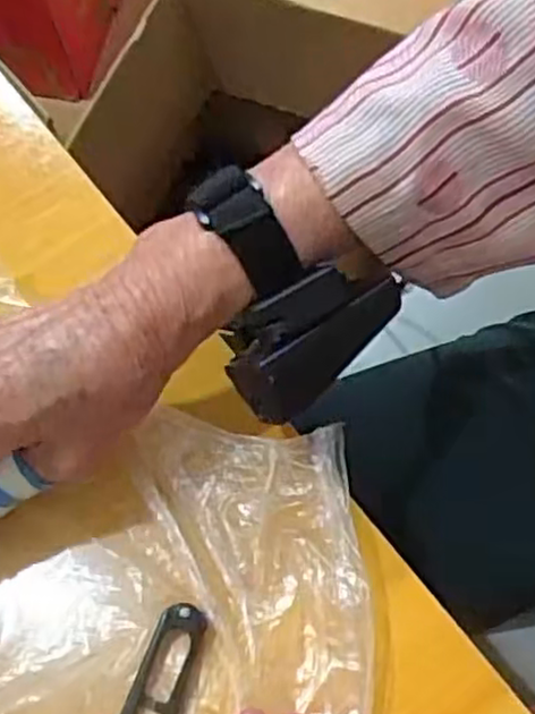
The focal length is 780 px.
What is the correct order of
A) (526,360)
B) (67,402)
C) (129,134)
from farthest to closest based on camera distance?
1. (129,134)
2. (526,360)
3. (67,402)

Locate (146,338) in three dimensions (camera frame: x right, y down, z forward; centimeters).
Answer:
(-4.3, -0.5, 28.7)

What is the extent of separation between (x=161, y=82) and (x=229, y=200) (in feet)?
2.11

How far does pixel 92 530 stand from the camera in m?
0.32

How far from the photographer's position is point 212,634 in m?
0.30

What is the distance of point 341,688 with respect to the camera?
0.934 feet

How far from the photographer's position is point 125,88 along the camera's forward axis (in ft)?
2.93

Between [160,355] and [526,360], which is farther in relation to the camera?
[526,360]

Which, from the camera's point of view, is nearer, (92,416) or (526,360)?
(92,416)

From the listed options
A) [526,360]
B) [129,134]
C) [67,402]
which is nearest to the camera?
[67,402]

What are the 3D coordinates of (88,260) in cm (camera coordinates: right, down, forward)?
(-8.4, -4.3, 38.5)

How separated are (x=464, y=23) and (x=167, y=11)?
0.60 meters

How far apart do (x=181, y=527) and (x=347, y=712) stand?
0.10 m

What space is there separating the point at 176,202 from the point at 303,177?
2.343 feet

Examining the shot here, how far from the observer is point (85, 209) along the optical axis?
39.5cm

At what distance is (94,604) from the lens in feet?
1.01

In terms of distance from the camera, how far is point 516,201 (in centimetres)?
30.2

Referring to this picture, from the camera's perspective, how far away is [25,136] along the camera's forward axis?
414 mm

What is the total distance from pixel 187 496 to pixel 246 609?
5.3 centimetres

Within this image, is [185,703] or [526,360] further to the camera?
[526,360]

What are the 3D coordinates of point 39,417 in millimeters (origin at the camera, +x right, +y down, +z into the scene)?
(-79, 22, 274)

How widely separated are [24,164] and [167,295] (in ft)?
0.53

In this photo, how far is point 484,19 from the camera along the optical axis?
0.937 ft
